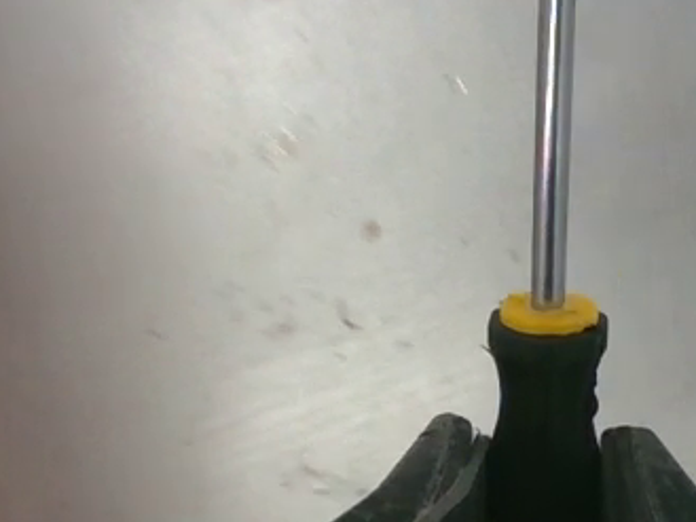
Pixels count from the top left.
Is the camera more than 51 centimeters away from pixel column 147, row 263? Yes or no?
No
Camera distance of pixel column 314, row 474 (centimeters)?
29.5
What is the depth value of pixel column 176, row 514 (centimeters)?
30.5
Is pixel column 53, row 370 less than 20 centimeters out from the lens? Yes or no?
No
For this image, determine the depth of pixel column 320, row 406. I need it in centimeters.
28.8
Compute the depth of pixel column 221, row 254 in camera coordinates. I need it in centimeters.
27.9
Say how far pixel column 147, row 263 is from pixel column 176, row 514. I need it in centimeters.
8.3
